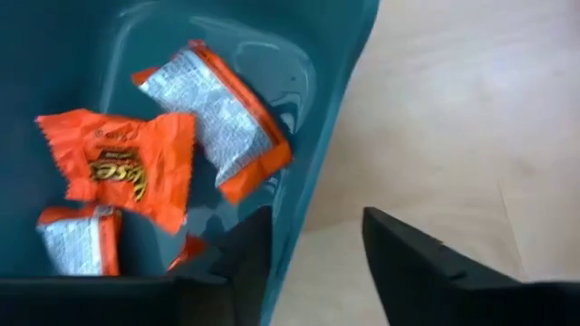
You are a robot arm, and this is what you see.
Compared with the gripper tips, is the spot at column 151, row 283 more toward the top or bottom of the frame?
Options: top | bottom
bottom
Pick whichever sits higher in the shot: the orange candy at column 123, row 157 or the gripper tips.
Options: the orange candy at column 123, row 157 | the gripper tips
the orange candy at column 123, row 157
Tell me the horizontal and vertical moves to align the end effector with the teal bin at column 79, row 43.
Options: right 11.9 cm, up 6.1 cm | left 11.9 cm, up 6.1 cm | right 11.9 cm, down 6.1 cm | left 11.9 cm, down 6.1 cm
left 11.9 cm, up 6.1 cm
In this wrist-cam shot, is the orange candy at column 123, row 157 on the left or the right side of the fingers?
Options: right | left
left
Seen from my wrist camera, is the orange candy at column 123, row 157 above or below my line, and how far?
up 1.2 cm
